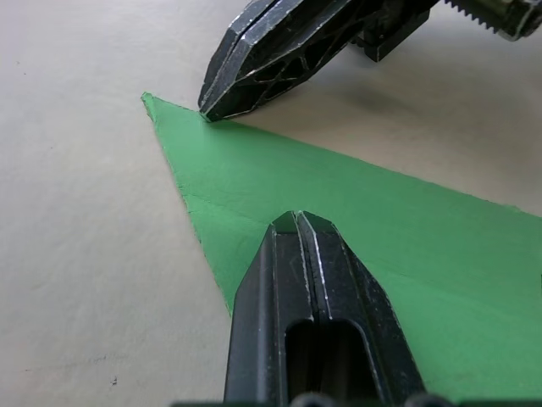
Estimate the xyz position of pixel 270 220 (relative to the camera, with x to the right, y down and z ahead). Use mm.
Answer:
(0, 5, 100)

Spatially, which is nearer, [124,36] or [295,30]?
[295,30]

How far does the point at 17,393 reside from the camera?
0.077 meters

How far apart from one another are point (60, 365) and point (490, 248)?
12.4 cm

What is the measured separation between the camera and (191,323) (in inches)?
3.43

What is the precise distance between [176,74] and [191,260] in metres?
0.079

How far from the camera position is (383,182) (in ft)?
0.368

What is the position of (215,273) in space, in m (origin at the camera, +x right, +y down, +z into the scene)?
(-0.016, 0.020, 0.093)

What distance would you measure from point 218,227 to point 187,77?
68mm

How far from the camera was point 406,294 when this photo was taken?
0.093 meters

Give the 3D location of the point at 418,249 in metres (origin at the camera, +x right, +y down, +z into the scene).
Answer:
(0.045, 0.014, 0.100)

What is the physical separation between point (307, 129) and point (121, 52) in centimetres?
8.6

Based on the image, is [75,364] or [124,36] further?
[124,36]

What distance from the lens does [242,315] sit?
0.206ft

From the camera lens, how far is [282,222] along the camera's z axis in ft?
0.276

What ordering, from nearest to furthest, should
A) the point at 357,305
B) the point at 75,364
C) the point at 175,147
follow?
the point at 357,305
the point at 75,364
the point at 175,147

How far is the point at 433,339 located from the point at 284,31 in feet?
0.325

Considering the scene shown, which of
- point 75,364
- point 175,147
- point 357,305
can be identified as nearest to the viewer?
point 357,305

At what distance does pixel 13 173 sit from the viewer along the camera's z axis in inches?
4.18

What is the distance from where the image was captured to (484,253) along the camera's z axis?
3.98 inches

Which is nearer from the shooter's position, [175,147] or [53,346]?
[53,346]

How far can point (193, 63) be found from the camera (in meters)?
0.137
